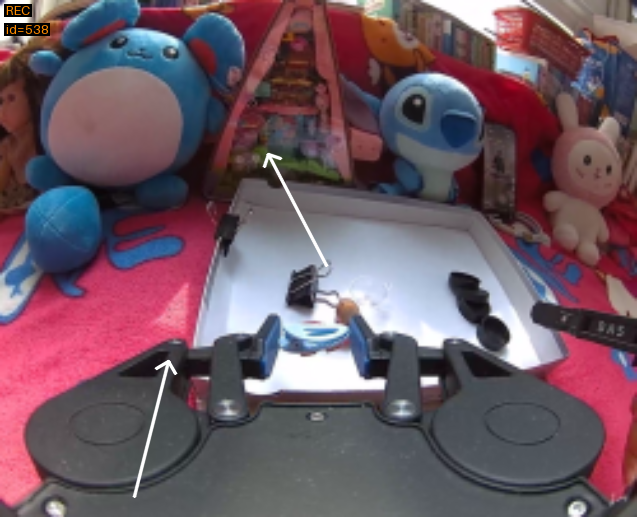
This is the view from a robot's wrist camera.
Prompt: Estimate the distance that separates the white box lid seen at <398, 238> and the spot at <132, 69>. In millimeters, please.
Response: 330 mm

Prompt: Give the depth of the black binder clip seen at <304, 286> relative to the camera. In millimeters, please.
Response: 227 mm

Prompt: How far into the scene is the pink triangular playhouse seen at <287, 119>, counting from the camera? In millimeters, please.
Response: 297 mm

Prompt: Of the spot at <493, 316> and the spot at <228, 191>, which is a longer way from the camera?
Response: the spot at <228, 191>

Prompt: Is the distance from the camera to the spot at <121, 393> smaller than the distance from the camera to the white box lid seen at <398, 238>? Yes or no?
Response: yes

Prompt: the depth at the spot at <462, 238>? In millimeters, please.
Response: 349 mm

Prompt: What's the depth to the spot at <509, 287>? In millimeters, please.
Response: 282 mm

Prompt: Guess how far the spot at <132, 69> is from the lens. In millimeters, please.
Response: 199 mm

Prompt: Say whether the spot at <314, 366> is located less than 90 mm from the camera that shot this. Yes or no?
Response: no

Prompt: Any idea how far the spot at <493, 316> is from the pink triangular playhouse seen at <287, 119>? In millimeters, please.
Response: 290 mm

